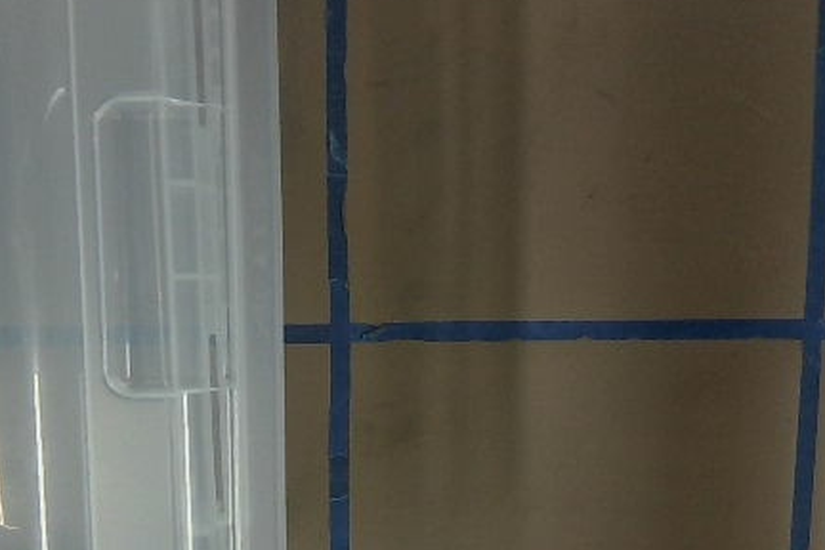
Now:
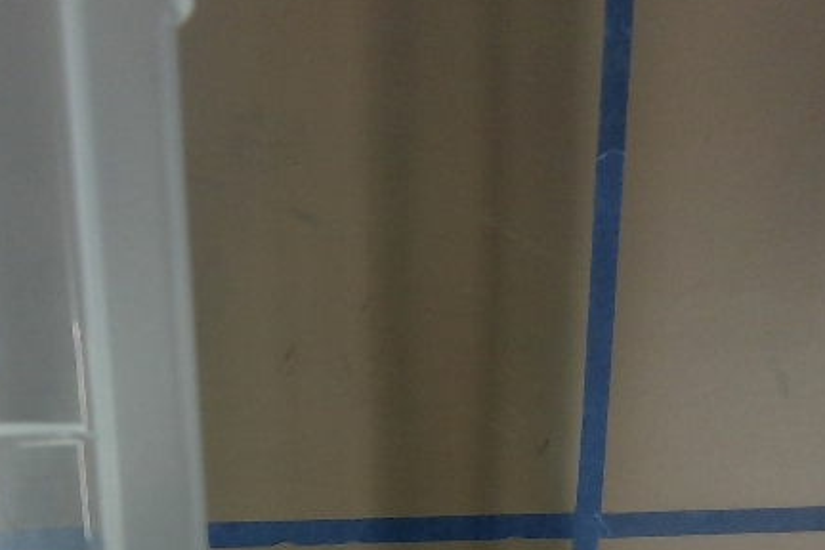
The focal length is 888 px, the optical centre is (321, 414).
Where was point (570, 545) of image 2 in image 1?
[799, 344]
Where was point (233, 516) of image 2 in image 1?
[549, 316]
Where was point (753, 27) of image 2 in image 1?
out of view
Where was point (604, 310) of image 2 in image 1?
[824, 163]
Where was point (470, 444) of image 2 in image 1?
[724, 264]
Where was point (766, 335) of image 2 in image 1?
out of view
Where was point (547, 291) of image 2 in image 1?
[781, 149]
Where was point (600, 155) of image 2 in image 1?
[819, 49]
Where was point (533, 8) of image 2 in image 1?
out of view
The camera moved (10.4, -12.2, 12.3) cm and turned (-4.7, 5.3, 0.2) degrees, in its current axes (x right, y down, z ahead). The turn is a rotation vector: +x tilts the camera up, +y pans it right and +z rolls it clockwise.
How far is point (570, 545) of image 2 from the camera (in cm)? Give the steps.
Match in image 1: (799, 344)
Lens distortion: small
Without the rotation = (799, 344) rotated by (4.7, -5.3, -0.2) degrees = (701, 273)
Disparity in y = 273 - 545 = -272 px
Pixels from centre = 273 - 414 = -141 px
Depth = (focal length * move down - pixels from centre * move ahead) / disparity = (888 * (-12.2) - (-141) * 12.3) / (-272) = (-10833.6 - (-1734.3)) / (-272) = -9099.3 / (-272) = 33.5 cm
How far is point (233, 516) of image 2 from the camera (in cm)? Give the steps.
Match in image 1: (549, 316)
Lens distortion: small
Without the rotation = (549, 316) rotated by (4.7, -5.3, -0.2) degrees = (465, 243)
Disparity in y = 243 - 516 = -273 px
Pixels from centre = 243 - 414 = -171 px
Depth = (focal length * move down - pixels from centre * move ahead) / disparity = (888 * (-12.2) - (-171) * 12.3) / (-273) = (-10833.6 - (-2103.3)) / (-273) = -8730.3 / (-273) = 32.0 cm
